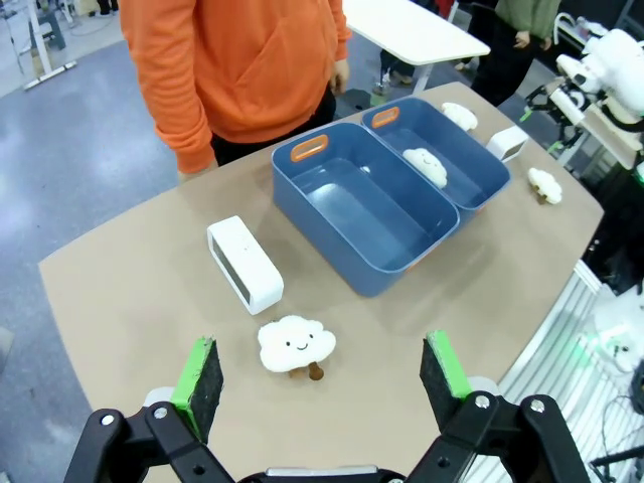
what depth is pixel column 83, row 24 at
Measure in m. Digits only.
2.8
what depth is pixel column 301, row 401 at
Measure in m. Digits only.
0.5
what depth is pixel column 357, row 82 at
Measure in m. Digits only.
2.5
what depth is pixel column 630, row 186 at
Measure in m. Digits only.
1.4
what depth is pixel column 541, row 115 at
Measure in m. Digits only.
2.9
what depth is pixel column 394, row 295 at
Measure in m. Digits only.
0.6
